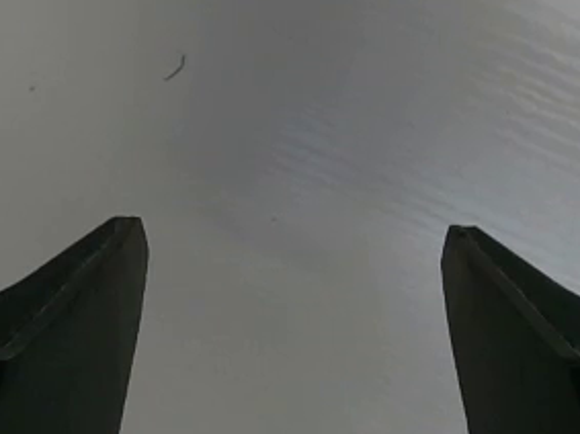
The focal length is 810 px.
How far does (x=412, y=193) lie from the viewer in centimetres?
25.1

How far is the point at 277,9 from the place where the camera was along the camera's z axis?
0.23 m

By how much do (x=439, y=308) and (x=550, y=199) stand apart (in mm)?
51

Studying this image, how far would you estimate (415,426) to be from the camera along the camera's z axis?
289 mm

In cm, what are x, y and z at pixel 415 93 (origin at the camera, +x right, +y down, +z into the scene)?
(3.7, -3.7, 23.7)

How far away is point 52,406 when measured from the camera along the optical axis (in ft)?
0.32

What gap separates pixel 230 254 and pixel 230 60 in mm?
67

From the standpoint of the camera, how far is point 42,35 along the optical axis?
251mm

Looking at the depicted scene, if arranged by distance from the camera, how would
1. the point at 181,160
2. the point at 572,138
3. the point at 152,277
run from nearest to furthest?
1. the point at 572,138
2. the point at 181,160
3. the point at 152,277

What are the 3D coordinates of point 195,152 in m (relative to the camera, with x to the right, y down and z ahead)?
(-0.030, -0.021, 0.258)

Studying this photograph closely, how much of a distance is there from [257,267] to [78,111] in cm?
7.8

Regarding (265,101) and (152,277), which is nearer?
(265,101)

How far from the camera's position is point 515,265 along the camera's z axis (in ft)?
0.38

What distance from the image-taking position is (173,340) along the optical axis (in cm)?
29.2

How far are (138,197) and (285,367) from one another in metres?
0.08

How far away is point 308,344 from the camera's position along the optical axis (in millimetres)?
283

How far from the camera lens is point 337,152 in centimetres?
24.9

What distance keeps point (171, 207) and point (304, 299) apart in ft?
0.18

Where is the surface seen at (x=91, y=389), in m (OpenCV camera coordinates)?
(-0.028, 0.024, 0.115)

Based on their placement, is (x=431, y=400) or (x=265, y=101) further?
(x=431, y=400)

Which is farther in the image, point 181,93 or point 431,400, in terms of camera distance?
point 431,400

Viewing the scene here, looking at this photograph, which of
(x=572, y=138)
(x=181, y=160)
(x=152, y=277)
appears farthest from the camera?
(x=152, y=277)

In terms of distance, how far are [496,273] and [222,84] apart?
14.9cm
